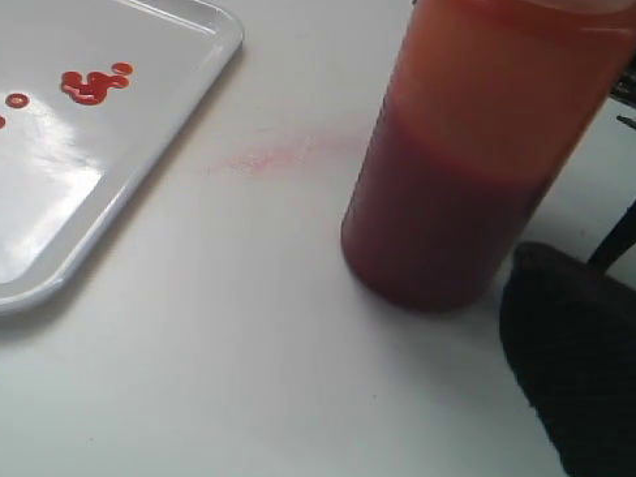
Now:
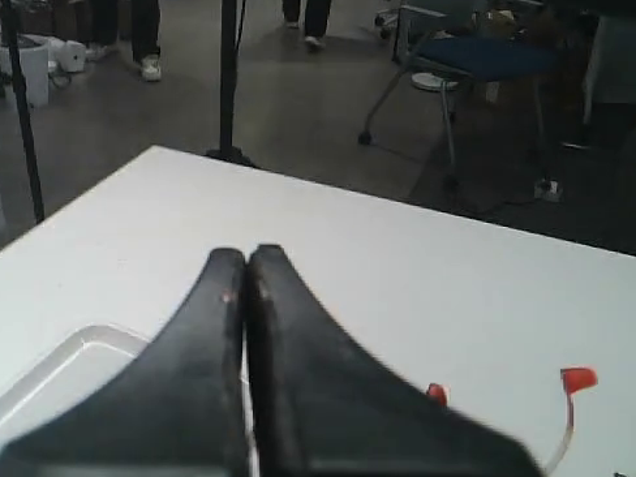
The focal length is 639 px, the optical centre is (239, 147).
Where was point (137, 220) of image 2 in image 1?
out of view
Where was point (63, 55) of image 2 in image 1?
out of view
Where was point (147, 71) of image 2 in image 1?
out of view
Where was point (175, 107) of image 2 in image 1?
out of view
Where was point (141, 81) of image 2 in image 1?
out of view
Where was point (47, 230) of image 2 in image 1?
out of view
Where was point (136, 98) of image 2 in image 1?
out of view
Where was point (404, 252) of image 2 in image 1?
out of view
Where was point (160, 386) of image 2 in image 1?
on the gripper
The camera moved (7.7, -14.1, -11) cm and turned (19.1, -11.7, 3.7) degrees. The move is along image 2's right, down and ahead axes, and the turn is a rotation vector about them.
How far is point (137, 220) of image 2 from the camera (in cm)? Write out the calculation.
In image 1: out of view, so can't triangulate
Depth ≈ 78.6 cm
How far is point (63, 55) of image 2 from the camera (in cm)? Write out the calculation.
In image 1: out of view, so can't triangulate
Depth ≈ 325.4 cm
